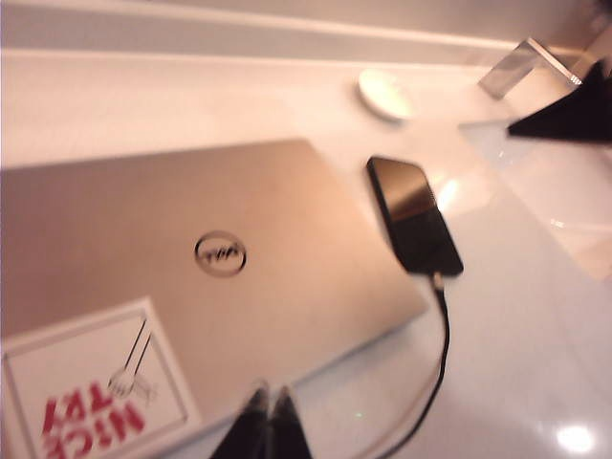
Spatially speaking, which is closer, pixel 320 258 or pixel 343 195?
pixel 320 258

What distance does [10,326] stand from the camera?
251mm

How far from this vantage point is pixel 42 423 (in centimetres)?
22.9

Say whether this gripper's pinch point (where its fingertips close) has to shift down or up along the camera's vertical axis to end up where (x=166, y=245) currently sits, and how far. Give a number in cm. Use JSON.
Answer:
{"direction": "up", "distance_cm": 2.7}

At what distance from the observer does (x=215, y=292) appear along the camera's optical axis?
1.041 ft

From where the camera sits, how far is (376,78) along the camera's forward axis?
2.125ft

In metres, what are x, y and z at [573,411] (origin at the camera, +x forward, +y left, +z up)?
(0.420, -0.250, -0.175)

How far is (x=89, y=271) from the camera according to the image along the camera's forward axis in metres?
0.289

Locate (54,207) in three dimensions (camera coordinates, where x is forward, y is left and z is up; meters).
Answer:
(0.306, 0.182, 0.017)

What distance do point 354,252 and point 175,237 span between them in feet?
0.522

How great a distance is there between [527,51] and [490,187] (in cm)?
32.0

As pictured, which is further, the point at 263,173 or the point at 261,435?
the point at 263,173

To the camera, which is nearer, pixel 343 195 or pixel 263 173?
pixel 263 173

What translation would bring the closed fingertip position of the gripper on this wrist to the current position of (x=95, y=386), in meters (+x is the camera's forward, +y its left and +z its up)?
(0.155, 0.116, -0.052)

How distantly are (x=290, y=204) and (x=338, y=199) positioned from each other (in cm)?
5.8

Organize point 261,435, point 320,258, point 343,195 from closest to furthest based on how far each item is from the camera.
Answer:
point 261,435 < point 320,258 < point 343,195

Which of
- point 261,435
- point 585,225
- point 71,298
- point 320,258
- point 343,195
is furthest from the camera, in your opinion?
point 585,225

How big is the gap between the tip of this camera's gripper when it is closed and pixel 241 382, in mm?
205

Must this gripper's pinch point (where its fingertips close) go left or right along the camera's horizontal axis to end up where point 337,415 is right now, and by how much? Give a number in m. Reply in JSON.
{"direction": "right", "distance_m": 0.026}

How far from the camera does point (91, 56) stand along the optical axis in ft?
1.457

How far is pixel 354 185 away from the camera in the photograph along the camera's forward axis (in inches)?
19.46

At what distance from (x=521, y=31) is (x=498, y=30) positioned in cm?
8.6

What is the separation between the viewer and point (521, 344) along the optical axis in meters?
0.446

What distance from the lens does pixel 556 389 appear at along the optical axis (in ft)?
1.404

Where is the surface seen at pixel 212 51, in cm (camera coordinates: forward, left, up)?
(52.3, 12.2, 21.5)

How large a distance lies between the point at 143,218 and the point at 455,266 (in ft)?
1.043

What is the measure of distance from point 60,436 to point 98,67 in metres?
0.355
